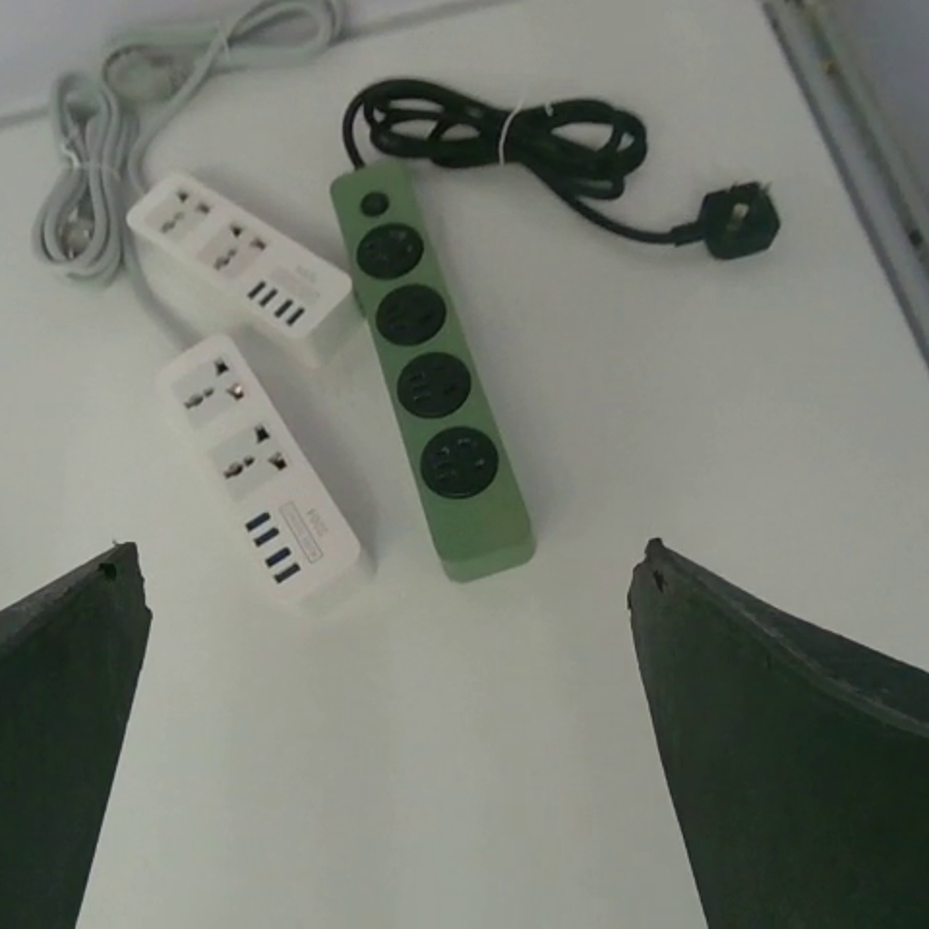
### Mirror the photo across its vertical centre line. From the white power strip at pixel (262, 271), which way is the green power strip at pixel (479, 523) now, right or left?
Left

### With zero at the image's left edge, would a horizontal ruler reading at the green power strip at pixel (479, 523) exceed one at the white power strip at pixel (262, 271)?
Yes

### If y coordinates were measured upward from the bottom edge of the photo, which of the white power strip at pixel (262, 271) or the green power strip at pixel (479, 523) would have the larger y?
The white power strip

